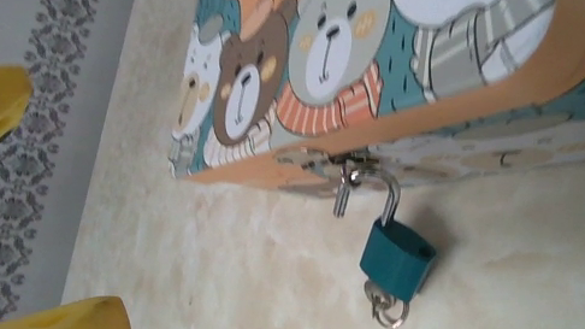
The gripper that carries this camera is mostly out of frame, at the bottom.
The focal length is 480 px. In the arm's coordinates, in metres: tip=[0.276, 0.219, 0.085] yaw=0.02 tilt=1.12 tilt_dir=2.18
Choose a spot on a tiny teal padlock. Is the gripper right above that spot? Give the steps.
Tiny teal padlock: pixel (397, 257)
Spot straight below the gripper: (553, 323)
Error right in the picture ≈ -0.043 m
Error up in the picture ≈ 0.023 m
Picture right, in the arm's axes = (cos(yaw), sin(yaw)) = (cos(0.02), sin(0.02)) = (1.000, 0.020)
Picture up, in the arm's axes = (-sin(yaw), cos(yaw)) = (-0.020, 1.000)
Move = error right × picture right + error up × picture up = -0.043 × (1.000, 0.020) + 0.023 × (-0.020, 1.000) = (-0.043, 0.022) m
New position = tip + move = (0.276, 0.219) + (-0.043, 0.022) = (0.233, 0.241) m
Length of the move = √((-0.043)² + 0.022²) = 0.048 m
Lined up (within 0.02 m)? 0.048 ≥ 0.02, so no
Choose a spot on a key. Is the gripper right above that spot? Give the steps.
Key: pixel (385, 305)
Spot straight below the gripper: (553, 323)
Error right in the picture ≈ -0.068 m
Error up in the picture ≈ 0.008 m
Picture right, in the arm's axes = (cos(yaw), sin(yaw)) = (cos(0.02), sin(0.02)) = (1.000, 0.020)
Picture up, in the arm's axes = (-sin(yaw), cos(yaw)) = (-0.020, 1.000)
Move = error right × picture right + error up × picture up = -0.068 × (1.000, 0.020) + 0.008 × (-0.020, 1.000) = (-0.068, 0.007) m
New position = tip + move = (0.276, 0.219) + (-0.068, 0.007) = (0.208, 0.226) m
Length of the move = √((-0.068)² + 0.007²) = 0.068 m
Lined up (within 0.02 m)? 0.068 ≥ 0.02, so no
